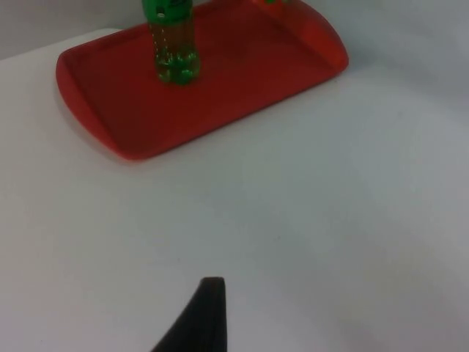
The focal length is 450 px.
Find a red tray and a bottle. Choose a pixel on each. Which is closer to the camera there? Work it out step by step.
Red tray: at (264, 53), depth ≈ 65.8 cm
Bottle: at (170, 18), depth ≈ 53.5 cm
Comparison: 53.5 < 65.8
Closer to the camera: bottle
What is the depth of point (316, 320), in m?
0.402
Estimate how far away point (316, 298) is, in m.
0.415
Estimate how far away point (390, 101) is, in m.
0.591
